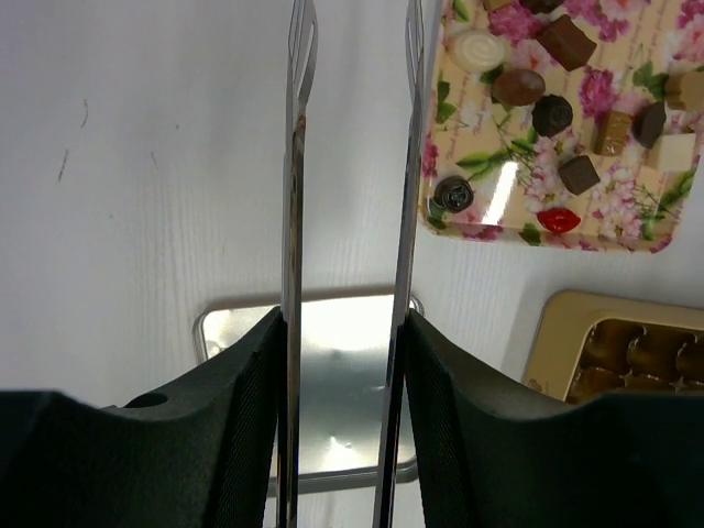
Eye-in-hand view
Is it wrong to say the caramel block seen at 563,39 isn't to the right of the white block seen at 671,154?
No
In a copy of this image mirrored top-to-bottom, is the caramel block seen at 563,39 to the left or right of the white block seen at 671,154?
Left
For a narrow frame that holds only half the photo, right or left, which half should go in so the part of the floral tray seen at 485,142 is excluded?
Left
